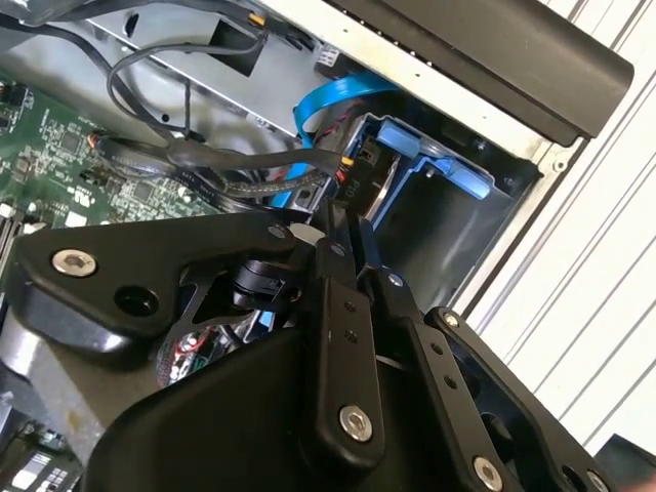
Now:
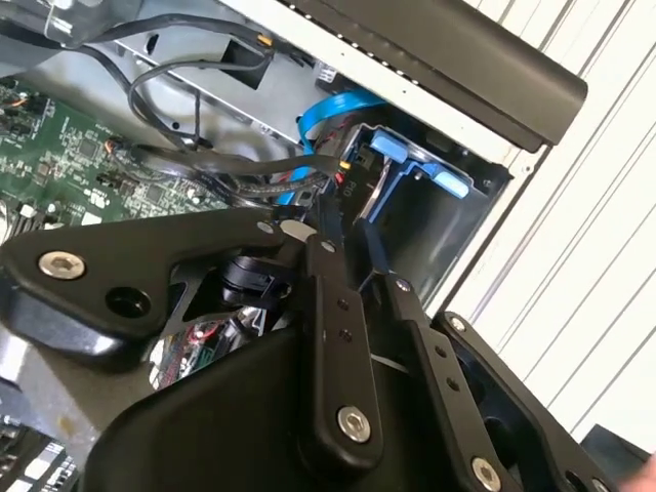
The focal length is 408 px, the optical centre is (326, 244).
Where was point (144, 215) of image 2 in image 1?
[131, 215]
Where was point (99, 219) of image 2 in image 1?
[84, 219]
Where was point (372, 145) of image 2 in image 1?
[379, 138]
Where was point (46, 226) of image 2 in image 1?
[26, 226]
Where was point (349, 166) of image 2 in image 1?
[352, 162]
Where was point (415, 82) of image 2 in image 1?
[430, 64]
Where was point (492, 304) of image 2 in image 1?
[504, 309]
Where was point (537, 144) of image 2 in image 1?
[572, 136]
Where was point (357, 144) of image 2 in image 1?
[361, 137]
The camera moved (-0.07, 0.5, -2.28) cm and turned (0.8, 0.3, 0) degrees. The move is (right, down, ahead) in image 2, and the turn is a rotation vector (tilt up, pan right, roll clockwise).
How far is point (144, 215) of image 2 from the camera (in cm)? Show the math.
Same point in image 1: (131, 215)
Lens distortion: small
Without the rotation = (131, 215) rotated by (-0.8, -0.3, 0) degrees = (129, 221)
Disparity in x = 129 - 144 = -15 px
Pixels from centre = 129 - 326 = -197 px
Depth = (focal length * move right - pixels from centre * move ahead) / disparity = (408 * (-0.07) - (-197) * (-2.28)) / (-15) = (-28.56 - 449.16) / (-15) = -477.72 / (-15) = 31.8 cm
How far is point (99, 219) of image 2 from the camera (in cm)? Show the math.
Same point in image 1: (84, 219)
Lens distortion: small
Without the rotation = (84, 219) rotated by (-0.8, -0.3, 0) degrees = (81, 225)
Disparity in x = 81 - 99 = -18 px
Pixels from centre = 81 - 326 = -245 px
Depth = (focal length * move right - pixels from centre * move ahead) / disparity = (408 * (-0.07) - (-245) * (-2.28)) / (-18) = (-28.56 - 558.6) / (-18) = -587.16 / (-18) = 32.6 cm
